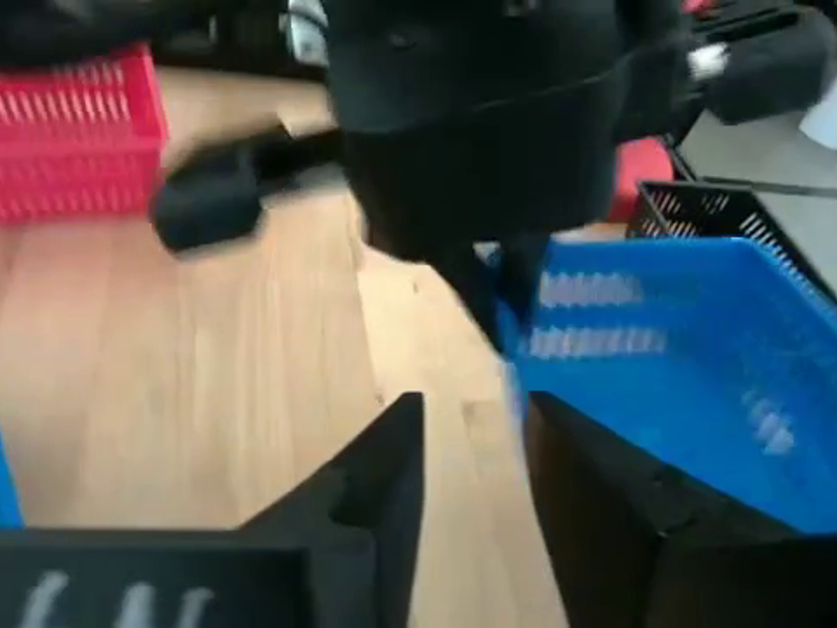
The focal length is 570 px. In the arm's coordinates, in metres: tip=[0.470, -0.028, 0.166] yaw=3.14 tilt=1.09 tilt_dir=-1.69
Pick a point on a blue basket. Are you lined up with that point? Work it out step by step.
Blue basket: pixel (682, 341)
Where the gripper would land, going straight down: (358, 625)
Error right in the image ≈ 0.133 m
Error up in the image ≈ 0.108 m
Image right, in the arm's axes = (cos(yaw), sin(yaw)) = (cos(3.14), sin(3.14)) = (-1.000, 0.002)
Image up, in the arm's axes = (-sin(yaw), cos(yaw)) = (-0.002, -1.000)
Move = error right × image right + error up × image up = 0.133 × (-1.000, 0.002) + 0.108 × (-0.002, -1.000) = (-0.133, -0.108) m
Goal = tip + move = (0.470, -0.028) + (-0.133, -0.108) = (0.337, -0.136) m
Length of the move = √((-0.133)² + (-0.108)²) = 0.171 m
Lined up (within 0.02 m)? 0.171 ≥ 0.02, so no
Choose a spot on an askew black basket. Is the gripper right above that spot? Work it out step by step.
Askew black basket: pixel (686, 210)
Where the gripper would land, going straight down: (358, 625)
Error right in the image ≈ 0.225 m
Error up in the image ≈ 0.288 m
Image right, in the arm's axes = (cos(yaw), sin(yaw)) = (cos(3.14), sin(3.14)) = (-1.000, 0.002)
Image up, in the arm's axes = (-sin(yaw), cos(yaw)) = (-0.002, -1.000)
Move = error right × image right + error up × image up = 0.225 × (-1.000, 0.002) + 0.288 × (-0.002, -1.000) = (-0.226, -0.288) m
Goal = tip + move = (0.470, -0.028) + (-0.226, -0.288) = (0.244, -0.316) m
Length of the move = √((-0.226)² + (-0.288)²) = 0.366 m
Lined up (within 0.02 m)? 0.366 ≥ 0.02, so no
